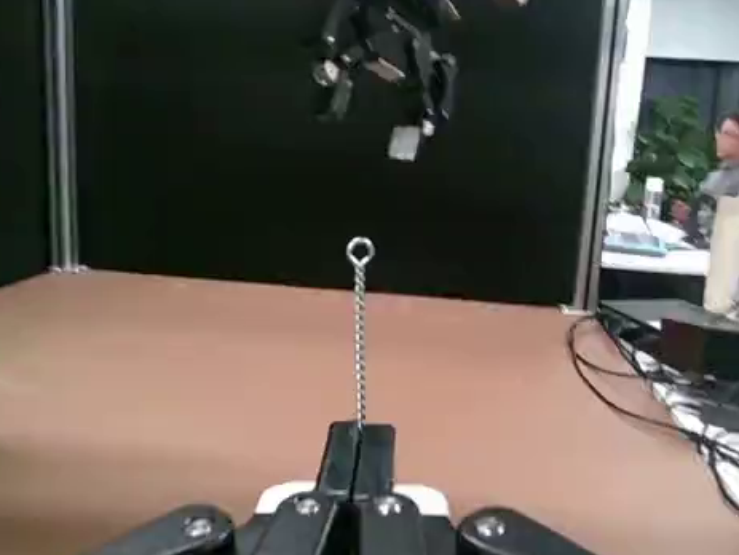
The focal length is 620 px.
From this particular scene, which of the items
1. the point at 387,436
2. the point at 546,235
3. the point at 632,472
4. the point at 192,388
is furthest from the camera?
the point at 546,235

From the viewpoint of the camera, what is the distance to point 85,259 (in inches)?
57.98

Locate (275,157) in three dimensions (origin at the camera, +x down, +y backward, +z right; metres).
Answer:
(-0.264, -1.343, -0.204)

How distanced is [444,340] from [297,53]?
0.675 m

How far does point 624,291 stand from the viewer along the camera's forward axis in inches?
75.80

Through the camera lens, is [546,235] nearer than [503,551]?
No

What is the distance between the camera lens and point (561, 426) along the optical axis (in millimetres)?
786

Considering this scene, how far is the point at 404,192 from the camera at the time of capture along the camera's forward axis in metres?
1.313

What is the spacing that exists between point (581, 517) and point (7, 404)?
67.6 centimetres

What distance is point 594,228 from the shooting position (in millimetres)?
1259

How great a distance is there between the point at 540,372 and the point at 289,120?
2.438 ft

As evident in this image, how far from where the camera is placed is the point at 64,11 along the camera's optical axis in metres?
1.330

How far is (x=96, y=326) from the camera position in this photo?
3.566 ft

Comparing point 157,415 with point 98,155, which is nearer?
point 157,415

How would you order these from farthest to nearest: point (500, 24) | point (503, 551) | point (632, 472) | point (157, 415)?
1. point (500, 24)
2. point (157, 415)
3. point (632, 472)
4. point (503, 551)

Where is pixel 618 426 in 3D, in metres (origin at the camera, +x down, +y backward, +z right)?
(0.192, -0.793, 0.321)

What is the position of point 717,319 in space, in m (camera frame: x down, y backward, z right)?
(0.070, -0.997, 0.576)

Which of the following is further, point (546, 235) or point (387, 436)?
point (546, 235)

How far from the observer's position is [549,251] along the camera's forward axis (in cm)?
128.9

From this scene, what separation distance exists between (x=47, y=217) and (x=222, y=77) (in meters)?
0.511

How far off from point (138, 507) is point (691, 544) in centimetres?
50.8

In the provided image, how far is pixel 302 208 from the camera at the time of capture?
4.463ft

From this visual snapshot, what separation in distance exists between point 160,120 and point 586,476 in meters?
1.133
